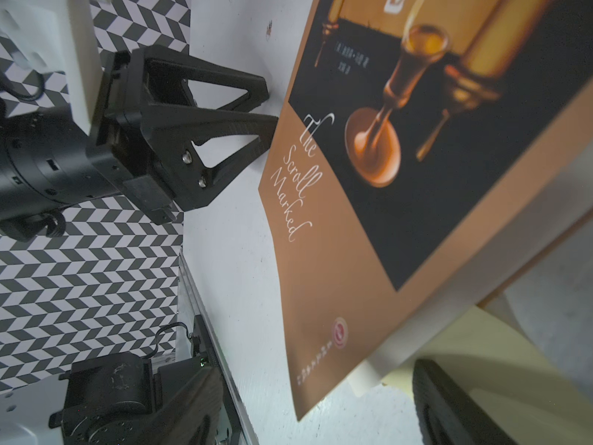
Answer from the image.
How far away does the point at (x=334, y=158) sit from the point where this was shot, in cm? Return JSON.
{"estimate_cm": 10.5}
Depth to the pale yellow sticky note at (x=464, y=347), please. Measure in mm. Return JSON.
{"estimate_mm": 83}
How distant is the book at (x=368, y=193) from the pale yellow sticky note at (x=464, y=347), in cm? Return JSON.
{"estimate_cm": 5.7}
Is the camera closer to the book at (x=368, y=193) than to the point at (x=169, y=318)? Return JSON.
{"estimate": true}
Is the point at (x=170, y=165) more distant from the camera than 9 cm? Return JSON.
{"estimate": true}
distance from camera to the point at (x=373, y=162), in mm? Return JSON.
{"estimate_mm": 83}
